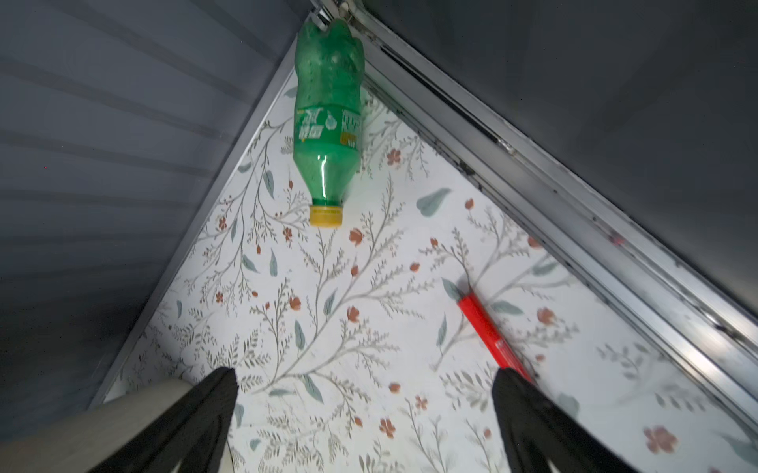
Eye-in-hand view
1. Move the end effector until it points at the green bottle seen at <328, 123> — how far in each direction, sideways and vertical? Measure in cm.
2.7 to the left, then 6.4 up
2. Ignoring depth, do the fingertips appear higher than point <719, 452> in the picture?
yes
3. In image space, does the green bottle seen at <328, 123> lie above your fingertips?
yes
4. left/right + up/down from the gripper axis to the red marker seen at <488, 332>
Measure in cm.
9.7 to the right, then 7.0 down
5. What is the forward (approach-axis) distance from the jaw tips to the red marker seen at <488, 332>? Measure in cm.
8.8
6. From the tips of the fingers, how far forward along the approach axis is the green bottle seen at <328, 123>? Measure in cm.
16.8
